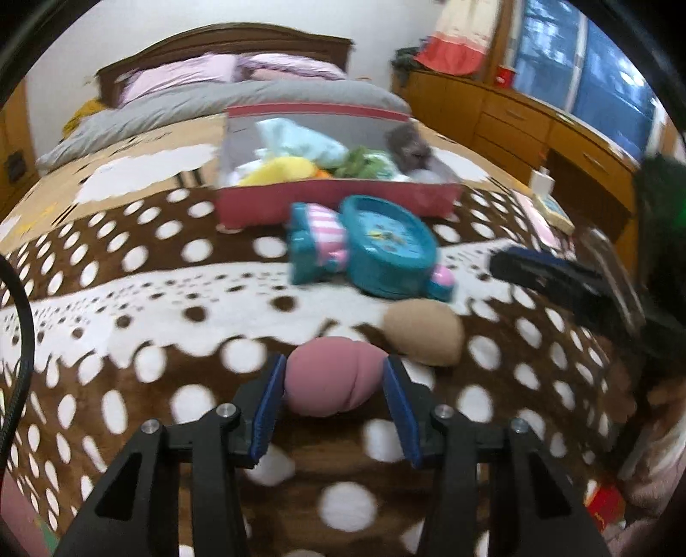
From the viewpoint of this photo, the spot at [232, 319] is 0.171 metres away.
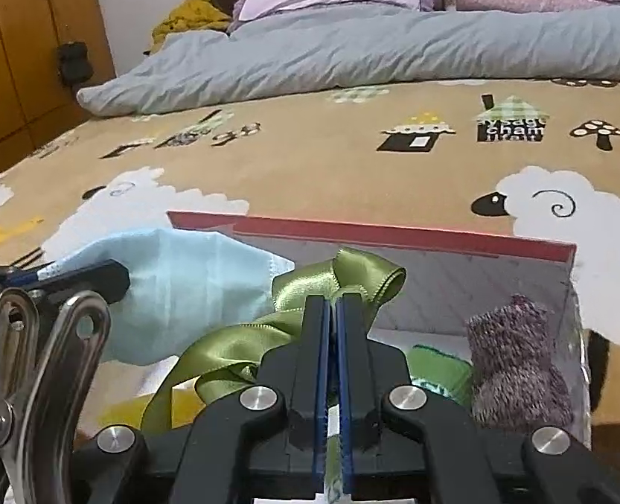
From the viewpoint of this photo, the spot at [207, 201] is 0.559 metres away.
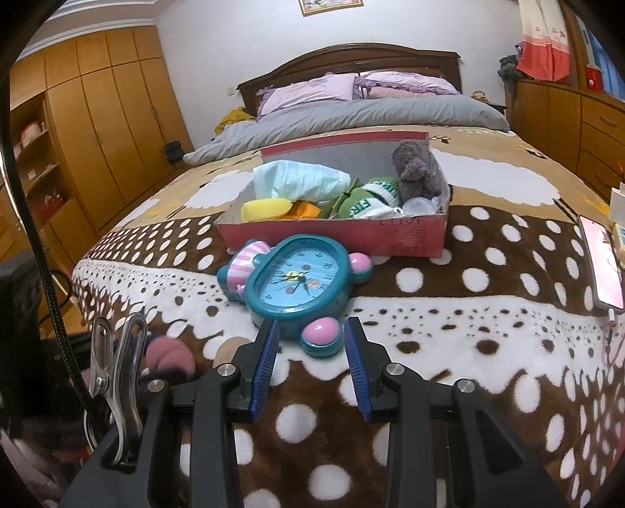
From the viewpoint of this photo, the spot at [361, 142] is 0.317 metres away.
